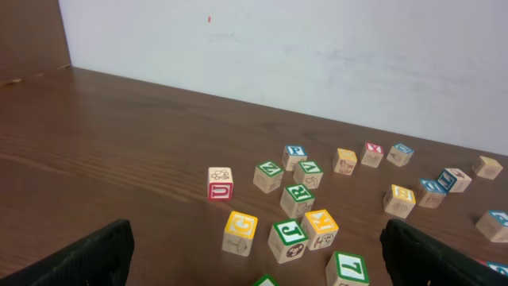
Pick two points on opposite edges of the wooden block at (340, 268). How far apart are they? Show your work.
True size ≈ 3.9 cm
Edges: (325, 268), (366, 268)
Apparent size = 366 - 325 = 41 px
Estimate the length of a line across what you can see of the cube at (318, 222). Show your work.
True size ≈ 4.1 cm
Edges: (315, 210), (325, 246)
Apparent size = sqrt((325 - 315)^2 + (246 - 210)^2) = 37 px
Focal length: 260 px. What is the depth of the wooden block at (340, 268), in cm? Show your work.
Distance from the camera = focal length * true size / apparent size = 260 * 3.9 / 41 = 24.7 cm
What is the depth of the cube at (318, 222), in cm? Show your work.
Distance from the camera = focal length * true size / apparent size = 260 * 4.1 / 37 = 28.8 cm
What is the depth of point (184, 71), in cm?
60.9
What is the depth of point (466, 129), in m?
0.581
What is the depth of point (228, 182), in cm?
32.2
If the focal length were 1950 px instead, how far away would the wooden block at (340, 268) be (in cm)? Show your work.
Distance from the camera = focal length * true size / apparent size = 1950 * 3.9 / 41 = 185.5 cm
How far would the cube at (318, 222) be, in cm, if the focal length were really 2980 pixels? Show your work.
Distance from the camera = focal length * true size / apparent size = 2980 * 4.1 / 37 = 330.2 cm
